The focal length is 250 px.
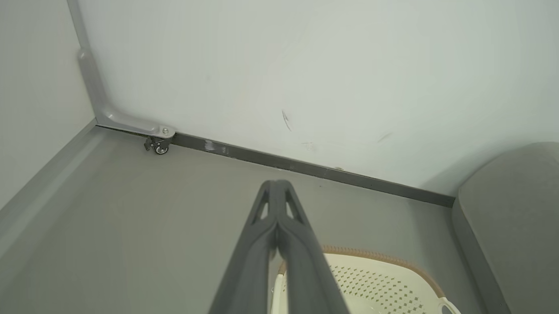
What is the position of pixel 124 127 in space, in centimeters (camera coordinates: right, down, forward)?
(-39.9, -7.6, 62.7)

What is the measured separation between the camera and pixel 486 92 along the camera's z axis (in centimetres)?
50.5

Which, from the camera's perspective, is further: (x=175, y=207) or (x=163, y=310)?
(x=175, y=207)

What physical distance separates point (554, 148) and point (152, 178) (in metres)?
0.909

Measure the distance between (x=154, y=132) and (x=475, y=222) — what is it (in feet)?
2.711

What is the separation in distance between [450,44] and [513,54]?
127mm

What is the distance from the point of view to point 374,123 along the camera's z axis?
59.6cm

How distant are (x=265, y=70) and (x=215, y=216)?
1.168 ft

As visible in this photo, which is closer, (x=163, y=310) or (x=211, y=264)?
(x=163, y=310)

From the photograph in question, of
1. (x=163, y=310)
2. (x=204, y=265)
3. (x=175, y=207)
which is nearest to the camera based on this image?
(x=163, y=310)

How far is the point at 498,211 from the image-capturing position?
51.3 centimetres

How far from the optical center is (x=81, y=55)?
0.520m

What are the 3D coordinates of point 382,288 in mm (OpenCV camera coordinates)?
(194, 248, 458)

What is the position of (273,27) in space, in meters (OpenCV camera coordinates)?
(-0.012, -0.257, 0.480)

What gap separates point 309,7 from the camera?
448 millimetres

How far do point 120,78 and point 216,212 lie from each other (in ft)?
1.349

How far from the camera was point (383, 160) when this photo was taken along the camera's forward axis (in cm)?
67.1

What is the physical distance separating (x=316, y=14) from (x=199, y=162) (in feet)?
1.543

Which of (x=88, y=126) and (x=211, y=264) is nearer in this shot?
(x=211, y=264)

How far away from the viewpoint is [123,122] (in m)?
0.624

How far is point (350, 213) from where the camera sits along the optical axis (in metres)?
0.663

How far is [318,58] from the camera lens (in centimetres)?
50.9

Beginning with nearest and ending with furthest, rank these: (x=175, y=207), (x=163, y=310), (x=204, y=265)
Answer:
(x=163, y=310) < (x=204, y=265) < (x=175, y=207)
